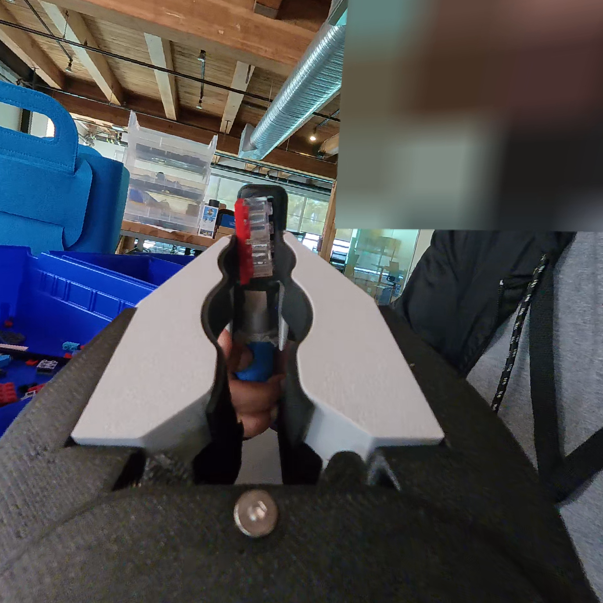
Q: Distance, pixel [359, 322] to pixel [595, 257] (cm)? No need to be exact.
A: 28 cm
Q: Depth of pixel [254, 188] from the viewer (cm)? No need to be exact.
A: 31 cm
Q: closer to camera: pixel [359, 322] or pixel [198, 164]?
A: Pixel [359, 322]
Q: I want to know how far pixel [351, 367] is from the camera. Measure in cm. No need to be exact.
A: 8 cm
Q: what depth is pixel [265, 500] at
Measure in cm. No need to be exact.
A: 5 cm
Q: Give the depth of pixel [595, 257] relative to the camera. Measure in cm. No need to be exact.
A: 29 cm
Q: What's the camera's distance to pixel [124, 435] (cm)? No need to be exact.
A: 6 cm
